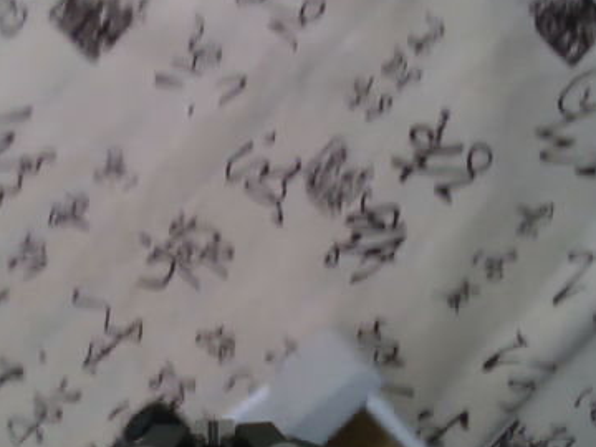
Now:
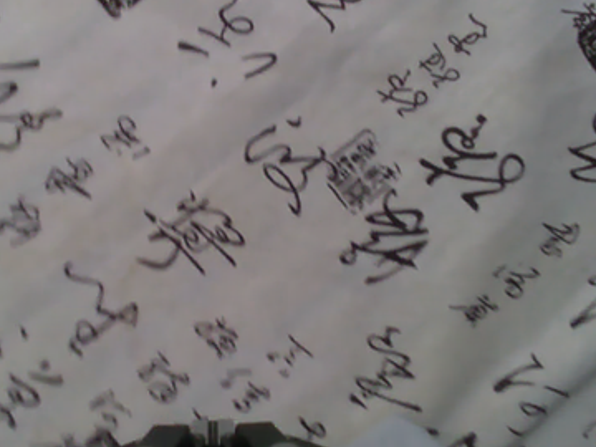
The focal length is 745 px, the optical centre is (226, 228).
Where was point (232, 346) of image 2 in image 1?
[230, 353]
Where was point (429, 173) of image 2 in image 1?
[401, 170]
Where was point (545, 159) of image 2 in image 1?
[513, 145]
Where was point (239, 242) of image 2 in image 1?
[228, 255]
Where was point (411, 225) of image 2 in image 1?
[389, 222]
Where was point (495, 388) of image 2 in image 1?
[484, 367]
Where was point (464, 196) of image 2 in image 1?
[437, 188]
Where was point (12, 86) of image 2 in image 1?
[9, 135]
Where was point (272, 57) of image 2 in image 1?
[242, 79]
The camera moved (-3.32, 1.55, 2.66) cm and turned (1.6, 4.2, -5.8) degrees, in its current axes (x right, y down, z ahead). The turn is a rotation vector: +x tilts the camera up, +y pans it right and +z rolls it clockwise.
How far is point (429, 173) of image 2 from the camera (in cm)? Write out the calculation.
Same point in image 1: (401, 170)
Lens distortion: small
Corrected for the turn = (401, 170) rotated by (-1.6, -4.2, 5.8) degrees = (348, 207)
Parallax in x = 348 - 429 = -81 px
Pixels from centre = 348 - 226 = 122 px
Depth = (focal length * move right - pixels from centre * move ahead) / parallax = (745 * (-3.32) - 122 * 2.66) / (-81) = (-2473.4 - 324.52) / (-81) = -2797.92 / (-81) = 34.5 cm
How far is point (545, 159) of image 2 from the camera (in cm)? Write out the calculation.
Same point in image 1: (513, 145)
Lens distortion: small
Corrected for the turn = (513, 145) rotated by (-1.6, -4.2, 5.8) degrees = (457, 194)
Parallax in x = 457 - 545 = -88 px
Pixels from centre = 457 - 226 = 231 px
Depth = (focal length * move right - pixels from centre * move ahead) / parallax = (745 * (-3.32) - 231 * 2.66) / (-88) = (-2473.4 - 614.46) / (-88) = -3087.86 / (-88) = 35.1 cm
